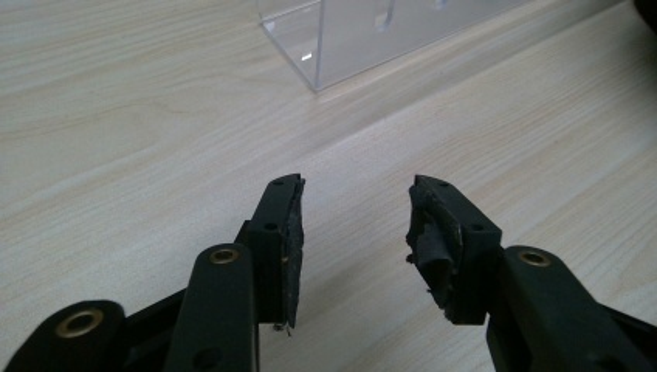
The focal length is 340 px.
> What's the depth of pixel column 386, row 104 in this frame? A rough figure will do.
19 cm
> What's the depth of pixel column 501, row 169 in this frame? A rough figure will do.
18 cm
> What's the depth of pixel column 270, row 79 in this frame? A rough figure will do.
19 cm
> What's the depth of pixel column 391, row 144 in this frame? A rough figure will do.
18 cm
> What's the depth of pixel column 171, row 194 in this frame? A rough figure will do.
15 cm
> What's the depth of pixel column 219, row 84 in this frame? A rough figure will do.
19 cm
